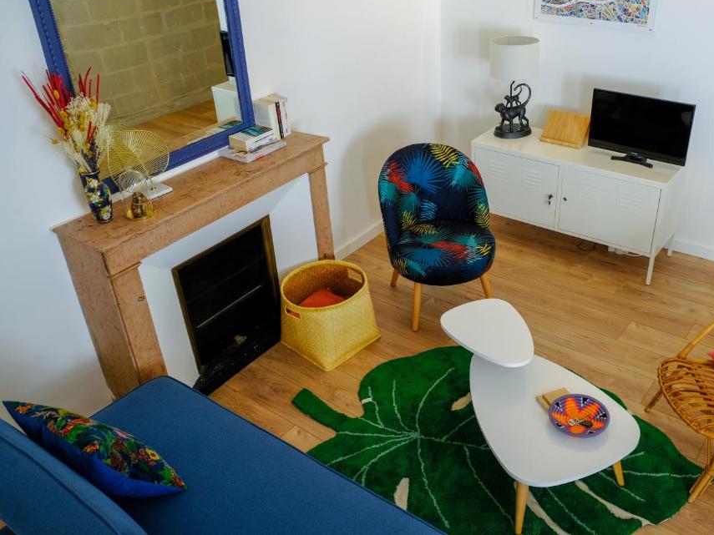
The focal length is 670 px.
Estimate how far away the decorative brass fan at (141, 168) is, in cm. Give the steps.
Endpoints: (138, 129), (138, 219)
Real span ≈ 34.8 cm
Span in pixels = 219 - 129 = 90 px
Distance from the camera = focal length · real span / span in pixels = 670 · 34.8 / 90 = 259.1 cm
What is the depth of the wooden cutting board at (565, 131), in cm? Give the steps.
Endpoints: (544, 123), (588, 133)
Real span ≈ 25.9 cm
Span in pixels = √((588 - 544)² + (133 - 123)²) = 45 px
Distance from the camera = focal length · real span / span in pixels = 670 · 25.9 / 45 = 385.6 cm
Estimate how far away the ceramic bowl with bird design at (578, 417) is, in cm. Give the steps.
Endpoints: (548, 414), (609, 414)
Real span ≈ 21.7 cm
Span in pixels = 609 - 548 = 61 px
Distance from the camera = focal length · real span / span in pixels = 670 · 21.7 / 61 = 238.3 cm
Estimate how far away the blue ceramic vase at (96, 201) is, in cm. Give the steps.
Endpoints: (92, 173), (105, 223)
Real span ≈ 18.8 cm
Span in pixels = √((105 - 92)² + (223 - 173)²) = 52 px
Distance from the camera = focal length · real span / span in pixels = 670 · 18.8 / 52 = 242.2 cm
